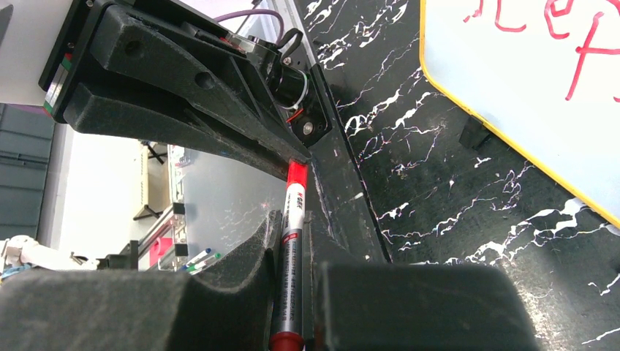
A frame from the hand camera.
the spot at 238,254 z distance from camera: 89 mm
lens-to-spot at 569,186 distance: 232 mm
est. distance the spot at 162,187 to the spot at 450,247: 2338 mm
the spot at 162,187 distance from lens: 2307 mm
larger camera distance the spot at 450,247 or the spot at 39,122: The spot at 39,122
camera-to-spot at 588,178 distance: 214 mm
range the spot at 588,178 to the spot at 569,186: 18 mm
